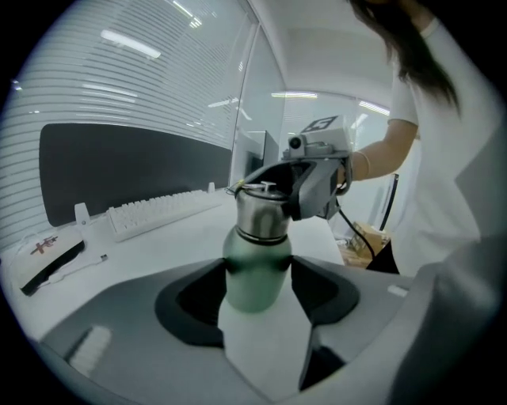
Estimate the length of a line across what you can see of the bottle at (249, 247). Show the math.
Physical size ≈ 5.4 cm
Edges: (223, 247), (291, 247)
Size in pixels = 291 − 223 = 68 px
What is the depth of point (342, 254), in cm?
129.3
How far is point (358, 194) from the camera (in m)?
1.55
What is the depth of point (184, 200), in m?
0.37
